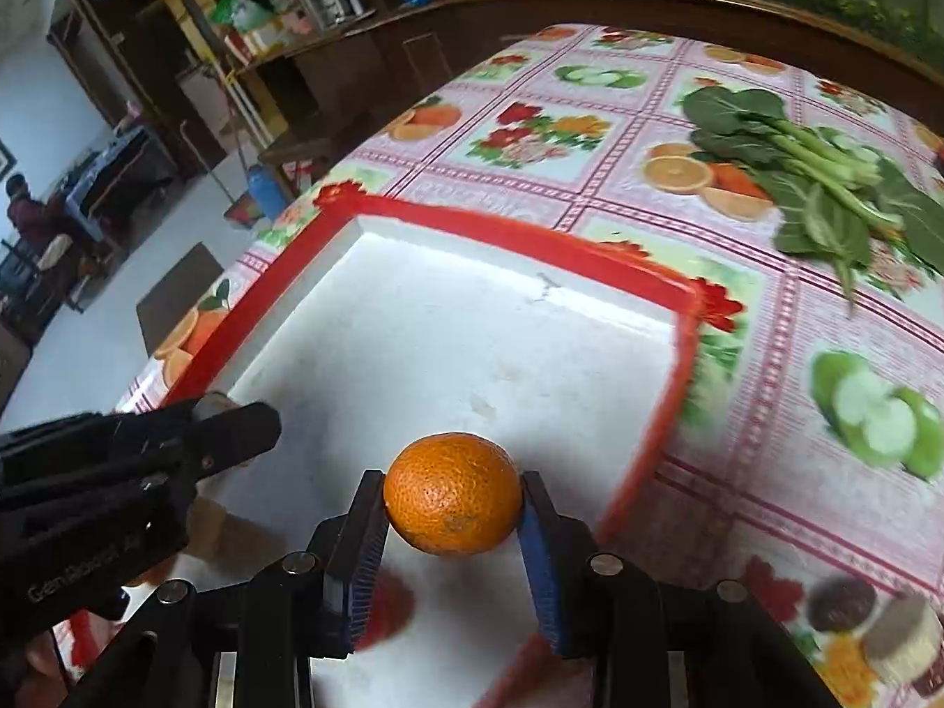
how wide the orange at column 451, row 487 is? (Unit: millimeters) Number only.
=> 35
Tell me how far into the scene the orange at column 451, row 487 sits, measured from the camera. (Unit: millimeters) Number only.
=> 98
